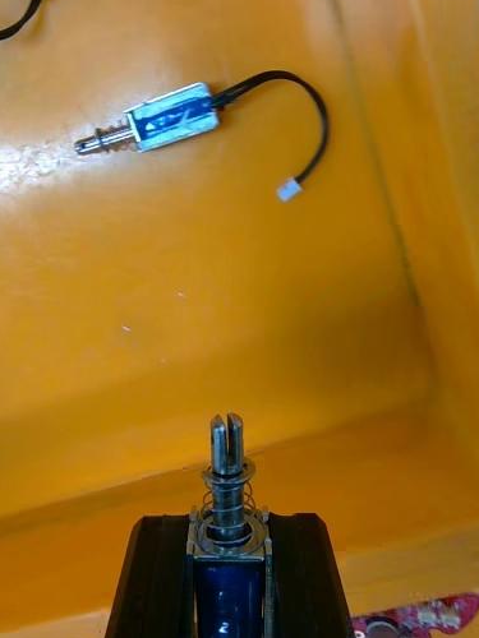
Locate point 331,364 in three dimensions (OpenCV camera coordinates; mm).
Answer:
(40, 20, 222)

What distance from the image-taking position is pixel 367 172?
0.621 ft

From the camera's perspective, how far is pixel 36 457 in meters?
0.249

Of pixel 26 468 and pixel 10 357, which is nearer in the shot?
pixel 10 357

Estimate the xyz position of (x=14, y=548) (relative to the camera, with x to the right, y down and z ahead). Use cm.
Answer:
(-10.9, 11.1, 24.5)

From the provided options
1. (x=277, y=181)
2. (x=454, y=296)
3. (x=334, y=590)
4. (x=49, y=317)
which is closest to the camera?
(x=334, y=590)

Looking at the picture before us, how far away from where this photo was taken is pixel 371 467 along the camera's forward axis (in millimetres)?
206

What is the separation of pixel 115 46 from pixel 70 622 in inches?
8.60

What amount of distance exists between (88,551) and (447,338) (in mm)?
176

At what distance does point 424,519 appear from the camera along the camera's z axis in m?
0.176

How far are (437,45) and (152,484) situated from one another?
0.216m

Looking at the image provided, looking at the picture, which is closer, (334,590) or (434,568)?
(334,590)

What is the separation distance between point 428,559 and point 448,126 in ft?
0.462

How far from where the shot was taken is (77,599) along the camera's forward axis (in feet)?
0.665

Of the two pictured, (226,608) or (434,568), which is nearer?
(226,608)

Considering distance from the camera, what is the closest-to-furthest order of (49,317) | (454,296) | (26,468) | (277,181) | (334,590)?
1. (334,590)
2. (454,296)
3. (277,181)
4. (49,317)
5. (26,468)

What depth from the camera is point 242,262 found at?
0.673 feet

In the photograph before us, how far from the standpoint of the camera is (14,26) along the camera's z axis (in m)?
0.166

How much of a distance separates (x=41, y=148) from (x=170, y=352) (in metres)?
0.099

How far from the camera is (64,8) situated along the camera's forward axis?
0.171m

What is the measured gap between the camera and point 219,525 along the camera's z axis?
0.094 meters

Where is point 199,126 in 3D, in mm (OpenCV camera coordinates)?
(-14, -67, 170)

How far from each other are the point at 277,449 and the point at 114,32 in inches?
7.31
